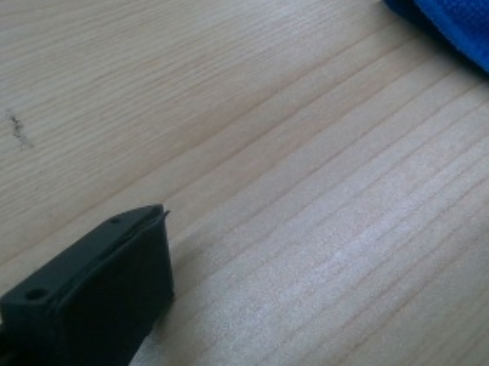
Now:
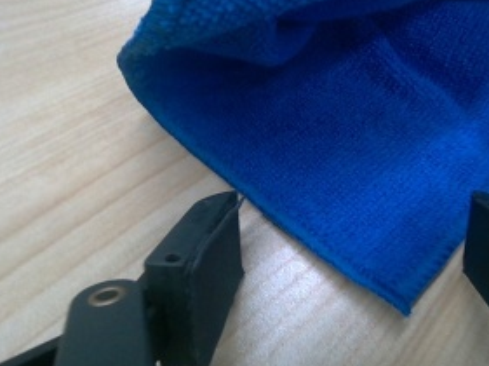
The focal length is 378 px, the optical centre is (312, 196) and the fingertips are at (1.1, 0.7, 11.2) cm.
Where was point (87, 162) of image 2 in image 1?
[333, 37]
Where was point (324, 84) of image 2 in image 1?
out of view
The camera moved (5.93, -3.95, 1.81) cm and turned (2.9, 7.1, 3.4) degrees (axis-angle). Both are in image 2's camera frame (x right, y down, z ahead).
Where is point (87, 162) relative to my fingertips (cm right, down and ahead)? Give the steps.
In image 1: (333, 37)
Lens distortion: small
Without the rotation = (333, 37) rotated by (-2.9, -7.1, -3.4) degrees = (277, 59)
Shift in x = 277 - 87 = 190 px
Pixels from centre = 277 - 312 = -35 px
Depth = (focal length × move right - pixels from centre × move ahead) / shift = (378 × 5.93 - (-35) × 1.81) / 190 = (2241.54 - (-63.35)) / 190 = 2304.89 / 190 = 12.1 cm
Right of the camera = (x - centre x) × depth / focal length = (87 - 312) × 12.1 / 378 = -7.2 cm
Down from the camera = (y - centre y) × depth / focal length = (162 - 196) × 12.1 / 378 = -1.1 cm
Offset = (right, down, depth) - fingertips = (-7.2, -1.1, 12.1) - (1.1, 0.7, 11.2) = (-8.3, -1.8, 0.9) cm
Between the fingers? no
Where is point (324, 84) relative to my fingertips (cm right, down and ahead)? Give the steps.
In image 1: out of view, so can't triangulate
Depth by eye ≈ 12.2 cm
Right of the camera = (x - centre x) × depth / focal length = (324 - 312) × 12.2 / 378 = 0.4 cm
Down from the camera = (y - centre y) × depth / focal length = (84 - 196) × 12.2 / 378 = -3.6 cm
Offset = (right, down, depth) - fingertips = (0.4, -3.6, 12.2) - (1.1, 0.7, 11.2) = (-0.7, -4.3, 1.0) cm
Between the fingers? no
